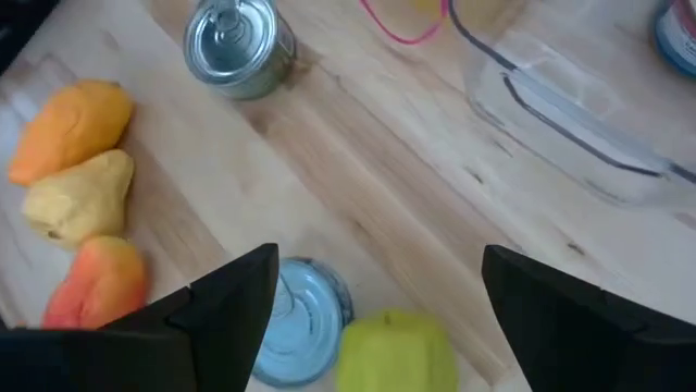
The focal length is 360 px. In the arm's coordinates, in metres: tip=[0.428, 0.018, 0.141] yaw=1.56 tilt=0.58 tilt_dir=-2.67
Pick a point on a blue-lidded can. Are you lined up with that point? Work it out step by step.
Blue-lidded can: pixel (675, 21)
Where the gripper would land: (424, 253)
Offset right in the picture ~ 0.146 m
Offset up in the picture ~ 0.131 m
Picture right, in the arm's axes = (cos(yaw), sin(yaw)) = (cos(1.56), sin(1.56)) = (0.011, 1.000)
Picture up, in the arm's axes = (-sin(yaw), cos(yaw)) = (-1.000, 0.011)
Move = offset right * picture right + offset up * picture up = 0.146 * (0.011, 1.000) + 0.131 * (-1.000, 0.011) = (-0.129, 0.147) m
Goal = tip + move = (0.428, 0.018) + (-0.129, 0.147) = (0.299, 0.165) m
Distance to move = sqrt((-0.129)**2 + 0.147**2) = 0.196 m
Lined up (within 0.02 m)? 0.196 >= 0.02, so no
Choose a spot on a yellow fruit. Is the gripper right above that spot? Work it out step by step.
Yellow fruit: pixel (397, 353)
Where the gripper would land: (424, 253)
Offset right in the picture ~ -0.009 m
Offset up in the picture ~ -0.052 m
Picture right, in the arm's axes = (cos(yaw), sin(yaw)) = (cos(1.56), sin(1.56)) = (0.011, 1.000)
Picture up, in the arm's axes = (-sin(yaw), cos(yaw)) = (-1.000, 0.011)
Move = offset right * picture right + offset up * picture up = -0.009 * (0.011, 1.000) + (-0.052) * (-1.000, 0.011) = (0.052, -0.010) m
Goal = tip + move = (0.428, 0.018) + (0.052, -0.010) = (0.480, 0.008) m
Distance to move = sqrt(0.052**2 + (-0.010)**2) = 0.053 m
Lined up (within 0.02 m)? 0.053 >= 0.02, so no
